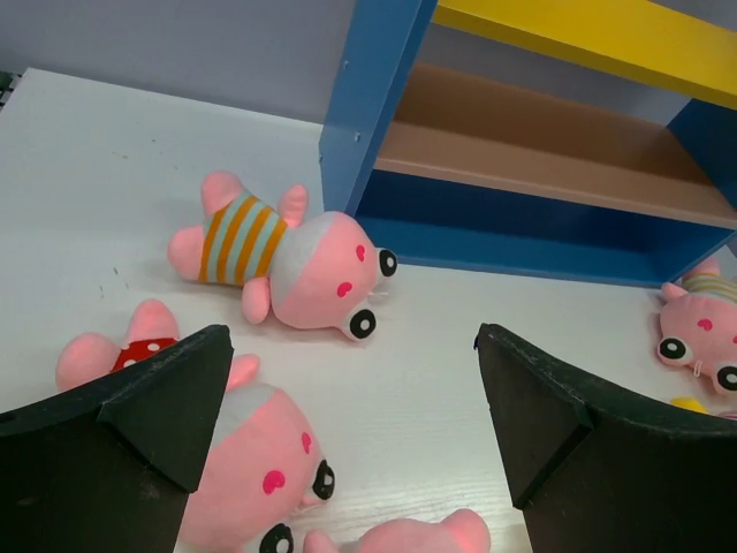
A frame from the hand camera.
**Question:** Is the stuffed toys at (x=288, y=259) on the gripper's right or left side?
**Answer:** Left, judging by the image.

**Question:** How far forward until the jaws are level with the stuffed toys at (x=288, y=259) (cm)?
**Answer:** Around 18.1 centimeters to go.

